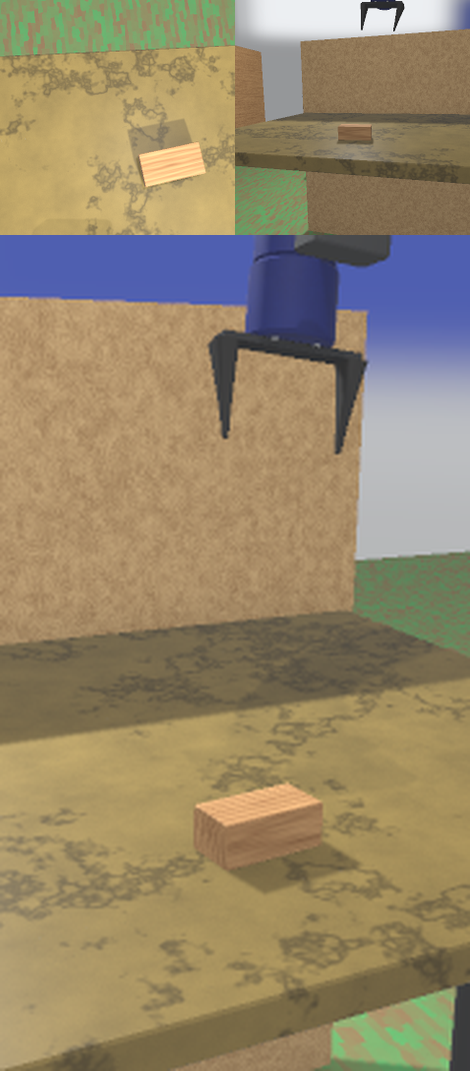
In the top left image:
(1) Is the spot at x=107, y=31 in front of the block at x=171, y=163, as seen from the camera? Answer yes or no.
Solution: No
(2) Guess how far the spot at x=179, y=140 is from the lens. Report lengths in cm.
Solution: 42.2
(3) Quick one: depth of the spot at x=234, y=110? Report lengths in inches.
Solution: 16.9
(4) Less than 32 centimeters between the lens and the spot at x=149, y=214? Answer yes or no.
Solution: No
